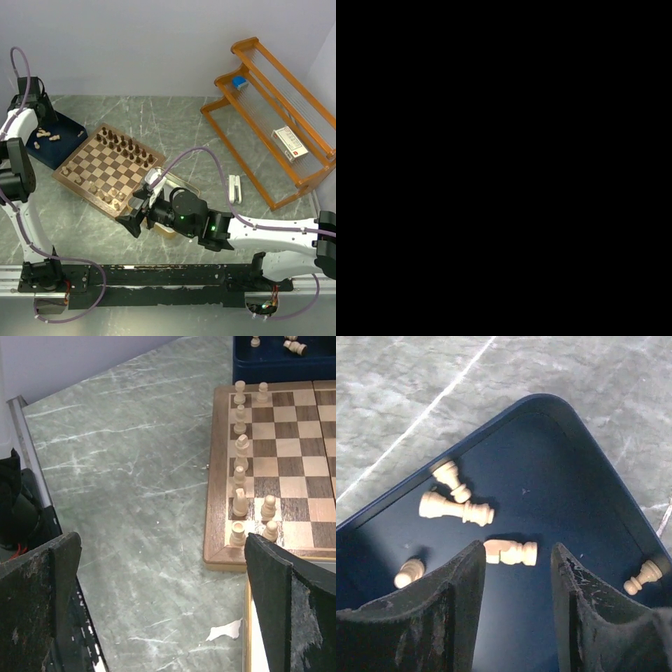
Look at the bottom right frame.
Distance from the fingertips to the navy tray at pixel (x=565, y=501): 91 mm.
